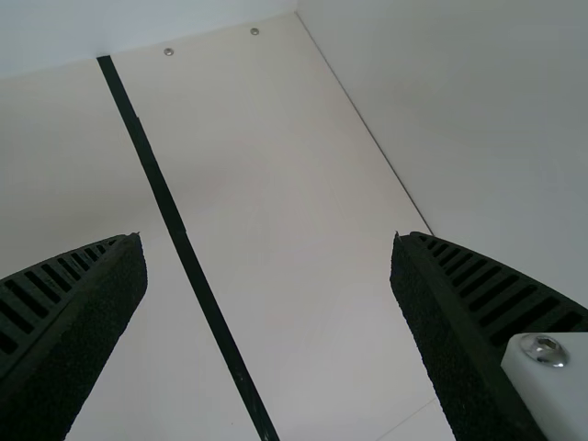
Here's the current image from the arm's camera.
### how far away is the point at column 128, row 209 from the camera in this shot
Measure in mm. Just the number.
443

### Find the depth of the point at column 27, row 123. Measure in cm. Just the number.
46.0

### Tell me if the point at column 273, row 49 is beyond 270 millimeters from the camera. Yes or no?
yes

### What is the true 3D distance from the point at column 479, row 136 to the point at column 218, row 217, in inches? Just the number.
12.4

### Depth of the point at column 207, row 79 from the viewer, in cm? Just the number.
53.0

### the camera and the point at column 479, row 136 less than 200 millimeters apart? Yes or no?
no

